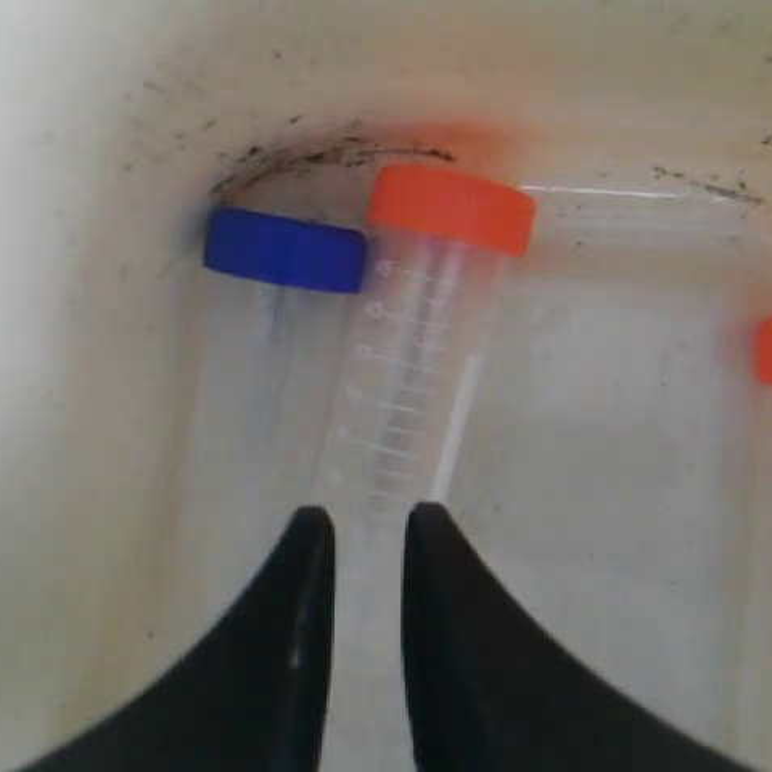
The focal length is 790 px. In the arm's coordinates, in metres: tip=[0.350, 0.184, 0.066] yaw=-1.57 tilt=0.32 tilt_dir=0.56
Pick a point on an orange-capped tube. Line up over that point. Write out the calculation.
Orange-capped tube: pixel (415, 353)
Going straight down, the gripper lands at: (411, 466)
Offset right in the picture ≈ 0.001 m
Offset up in the picture ≈ 0.026 m
Picture right, in the arm's axes = (cos(yaw), sin(yaw)) = (cos(-1.57), sin(-1.57)) = (0.001, -1.000)
Picture up, in the arm's axes = (-sin(yaw), cos(yaw)) = (1.000, 0.001)
Move = offset right × picture right + offset up × picture up = 0.001 × (0.001, -1.000) + 0.026 × (1.000, 0.001) = (0.026, -0.001) m
Target = tip + move = (0.350, 0.184) + (0.026, -0.001) = (0.376, 0.183) m
Length of the move = √(0.026² + (-0.001)²) = 0.026 m
Lined up to begin with (within 0.02 m)? 0.026 ≥ 0.02, so no
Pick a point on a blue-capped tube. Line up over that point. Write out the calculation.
Blue-capped tube: pixel (280, 248)
Going straight down, the gripper lands at: (411, 466)
Offset right in the picture ≈ -0.027 m
Offset up in the picture ≈ 0.048 m
Picture right, in the arm's axes = (cos(yaw), sin(yaw)) = (cos(-1.57), sin(-1.57)) = (0.001, -1.000)
Picture up, in the arm's axes = (-sin(yaw), cos(yaw)) = (1.000, 0.001)
Move = offset right × picture right + offset up × picture up = -0.027 × (0.001, -1.000) + 0.048 × (1.000, 0.001) = (0.048, 0.027) m
Target = tip + move = (0.350, 0.184) + (0.048, 0.027) = (0.398, 0.211) m
Length of the move = √(0.048² + 0.027²) = 0.055 m
Lined up to begin with (within 0.02 m)? 0.055 ≥ 0.02, so no
